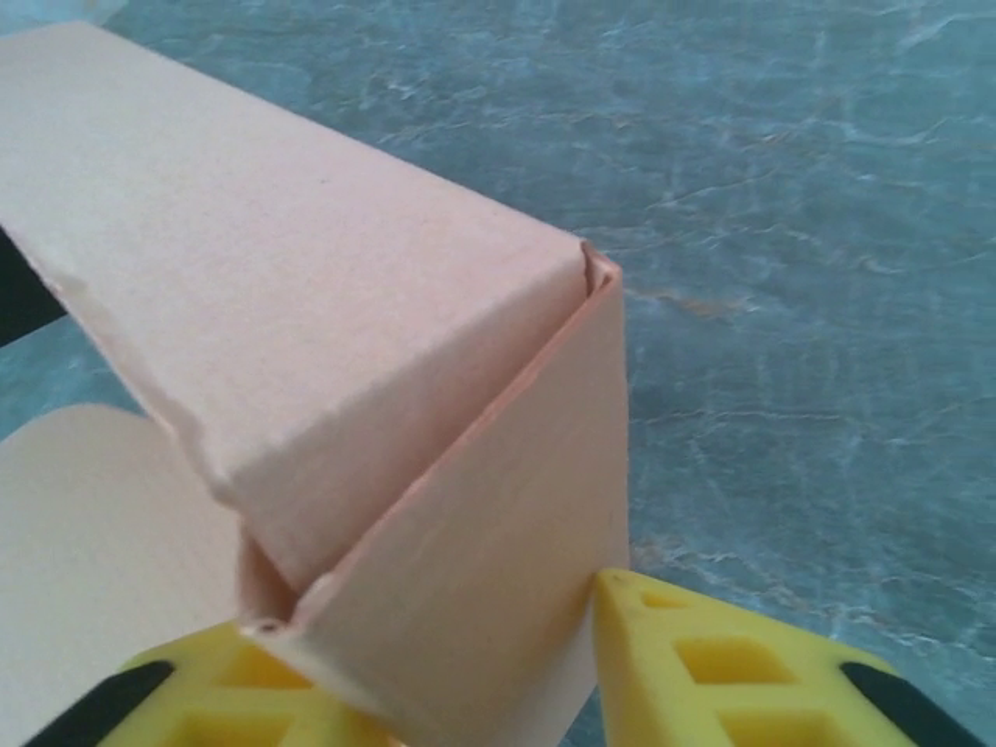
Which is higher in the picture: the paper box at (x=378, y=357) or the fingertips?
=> The paper box at (x=378, y=357).
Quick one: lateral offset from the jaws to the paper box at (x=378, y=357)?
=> Left by 11 mm.
